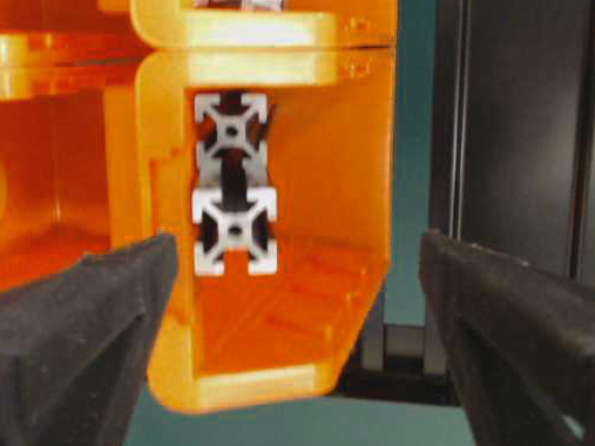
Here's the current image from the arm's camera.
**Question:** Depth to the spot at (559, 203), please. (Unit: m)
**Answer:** 0.358 metres

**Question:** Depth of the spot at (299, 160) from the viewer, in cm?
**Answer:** 37.5 centimetres

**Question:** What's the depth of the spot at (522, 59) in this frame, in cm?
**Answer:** 34.9 centimetres

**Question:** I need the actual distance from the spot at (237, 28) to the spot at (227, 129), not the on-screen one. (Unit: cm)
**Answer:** 2.9 centimetres

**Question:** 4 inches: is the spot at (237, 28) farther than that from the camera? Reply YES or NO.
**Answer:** YES

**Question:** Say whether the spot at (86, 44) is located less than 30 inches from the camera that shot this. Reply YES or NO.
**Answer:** YES

